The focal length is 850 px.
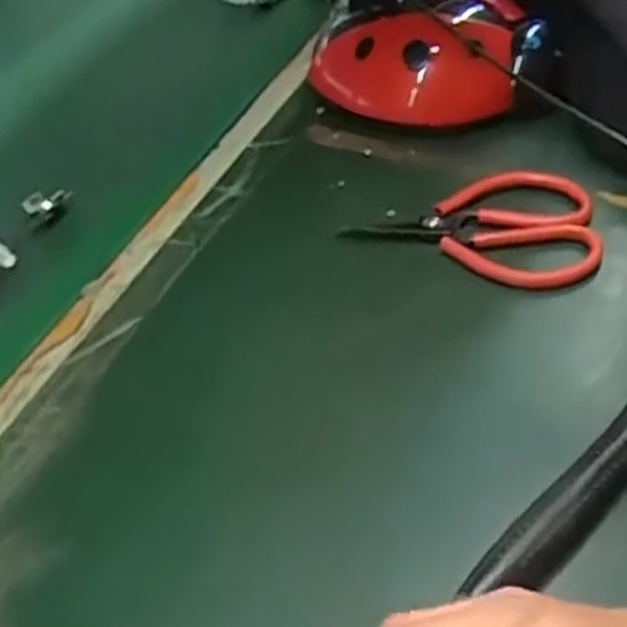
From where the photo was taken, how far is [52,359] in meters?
0.473

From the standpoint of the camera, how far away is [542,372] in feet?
1.484

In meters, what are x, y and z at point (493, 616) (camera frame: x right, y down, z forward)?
(0.053, 0.088, 0.253)

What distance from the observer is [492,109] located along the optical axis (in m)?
0.546

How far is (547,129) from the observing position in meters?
0.536

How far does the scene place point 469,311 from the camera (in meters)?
0.465

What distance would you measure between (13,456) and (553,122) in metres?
0.367

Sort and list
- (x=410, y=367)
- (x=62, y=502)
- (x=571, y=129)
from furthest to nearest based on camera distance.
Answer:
(x=571, y=129) > (x=410, y=367) > (x=62, y=502)

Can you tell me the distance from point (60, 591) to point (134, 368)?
0.360ft

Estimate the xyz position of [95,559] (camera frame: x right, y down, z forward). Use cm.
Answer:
(-9.6, 10.9, 40.3)

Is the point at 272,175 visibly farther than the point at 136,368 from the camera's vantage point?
Yes

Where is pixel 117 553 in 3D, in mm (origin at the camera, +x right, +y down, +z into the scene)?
(-88, 107, 406)

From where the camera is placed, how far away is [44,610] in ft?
1.266

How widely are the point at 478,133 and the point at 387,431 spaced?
216 millimetres

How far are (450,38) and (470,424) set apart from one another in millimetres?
247

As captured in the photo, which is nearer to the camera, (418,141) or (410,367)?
(410,367)

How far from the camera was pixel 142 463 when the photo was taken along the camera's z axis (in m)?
0.426

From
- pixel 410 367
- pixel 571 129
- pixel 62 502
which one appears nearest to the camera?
pixel 62 502

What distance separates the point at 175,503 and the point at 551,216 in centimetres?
25.9

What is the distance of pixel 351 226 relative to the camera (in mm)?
506

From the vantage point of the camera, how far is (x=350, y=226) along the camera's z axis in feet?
1.661

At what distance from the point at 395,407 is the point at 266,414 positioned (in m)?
0.067

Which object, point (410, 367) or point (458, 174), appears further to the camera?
point (458, 174)
